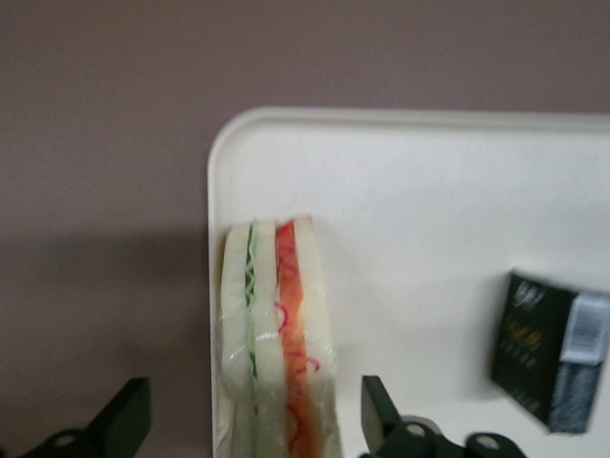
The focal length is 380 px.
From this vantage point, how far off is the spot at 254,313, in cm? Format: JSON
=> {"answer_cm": 17.8}
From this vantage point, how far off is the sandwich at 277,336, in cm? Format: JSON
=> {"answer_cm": 16.9}
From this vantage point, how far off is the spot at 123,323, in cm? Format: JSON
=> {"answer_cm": 22.4}
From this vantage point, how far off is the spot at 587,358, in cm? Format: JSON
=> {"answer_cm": 18.6}
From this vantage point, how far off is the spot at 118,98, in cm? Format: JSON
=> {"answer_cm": 21.6}
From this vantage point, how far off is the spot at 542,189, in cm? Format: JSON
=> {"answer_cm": 23.3}
